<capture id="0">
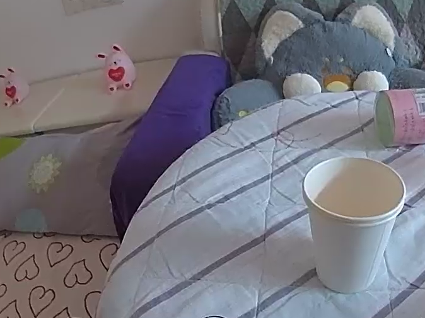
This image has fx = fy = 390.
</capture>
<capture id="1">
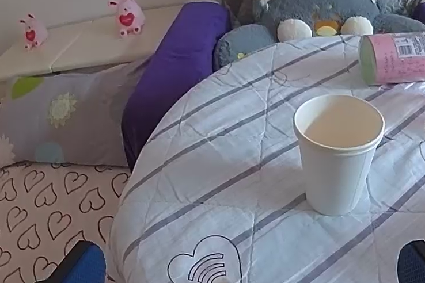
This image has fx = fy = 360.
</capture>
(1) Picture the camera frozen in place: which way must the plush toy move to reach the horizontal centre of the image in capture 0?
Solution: Right
